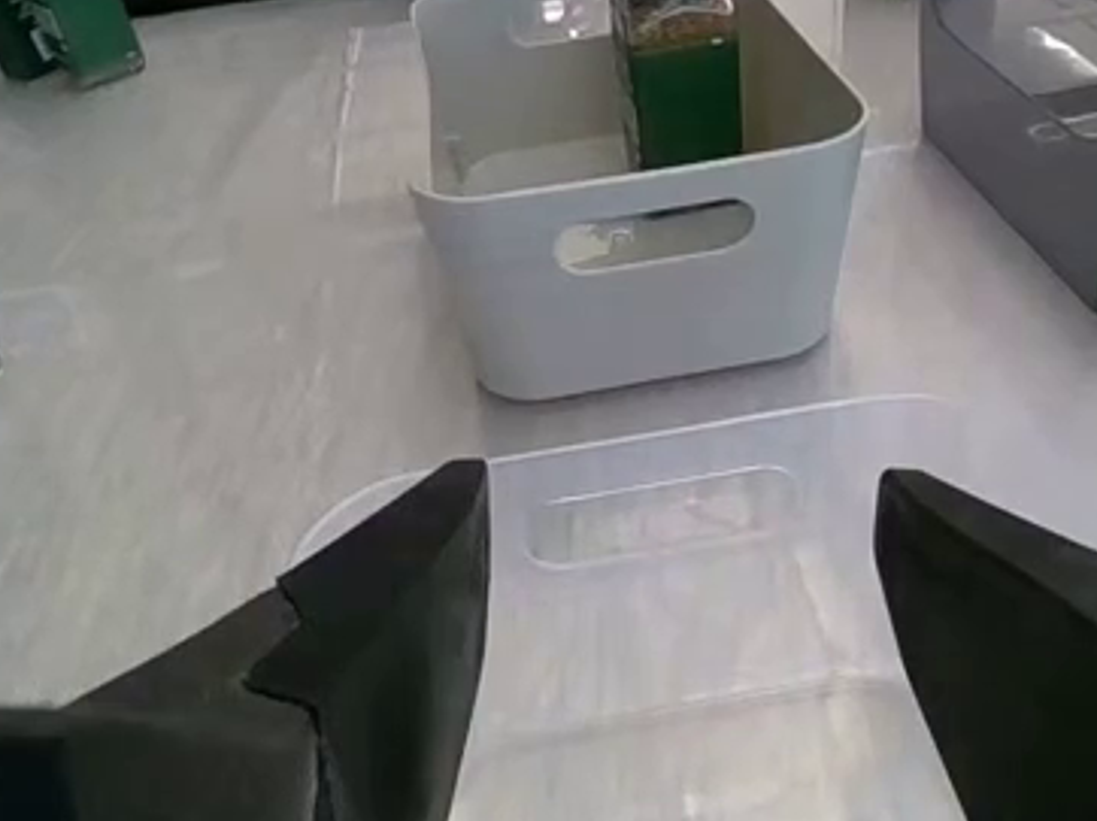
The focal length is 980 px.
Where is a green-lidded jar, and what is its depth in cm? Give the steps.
Pixel: (677, 25)
Opposite edges: (615, 45), (738, 31)
Size in pixels = √((738 − 615)² + (45 − 31)²) = 124 px
True size ≈ 4.5 cm
Distance from the camera = focal length × true size ÷ size in pixels = 980 × 4.5 ÷ 124 = 35.6 cm
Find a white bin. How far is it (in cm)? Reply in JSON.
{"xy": [616, 289], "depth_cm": 30.0}
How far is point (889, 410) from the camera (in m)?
0.32
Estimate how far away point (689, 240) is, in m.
0.32
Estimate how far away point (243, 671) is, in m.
0.06
